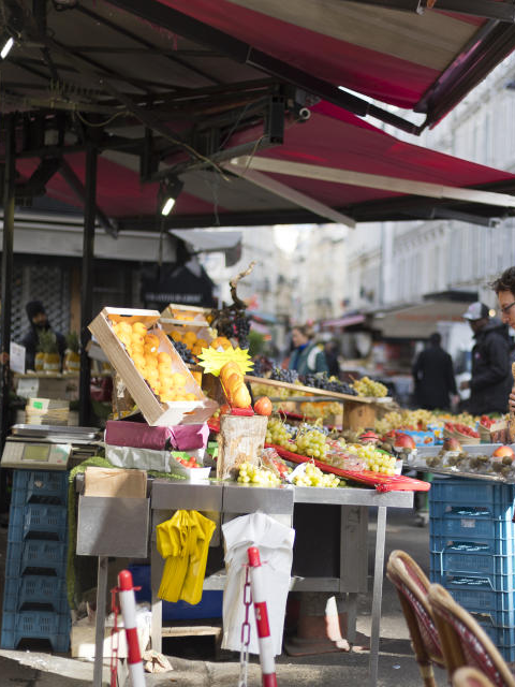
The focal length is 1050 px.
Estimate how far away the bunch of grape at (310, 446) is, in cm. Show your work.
Endpoints: (295, 444), (327, 444)
True size ≈ 18.2 cm
Apparent size = 327 - 295 = 32 px
Depth = focal length × true size / apparent size = 1050 × 18.2 / 32 = 597.2 cm
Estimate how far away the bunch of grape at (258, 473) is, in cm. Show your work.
Endpoints: (236, 474), (281, 478)
True size ≈ 22.5 cm
Apparent size = √((281 - 236)² + (478 - 474)²) = 45 px
Depth = focal length × true size / apparent size = 1050 × 22.5 / 45 = 525.0 cm
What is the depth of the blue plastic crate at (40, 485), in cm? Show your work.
Endpoints: (11, 486), (68, 486)
True size ≈ 32.4 cm
Apparent size = 68 - 11 = 57 px
Depth = focal length × true size / apparent size = 1050 × 32.4 / 57 = 596.8 cm
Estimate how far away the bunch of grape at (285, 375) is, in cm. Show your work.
Endpoints: (269, 372), (298, 378)
True size ≈ 24.6 cm
Apparent size = √((298 - 269)² + (378 - 372)²) = 30 px
Depth = focal length × true size / apparent size = 1050 × 24.6 / 30 = 861.0 cm
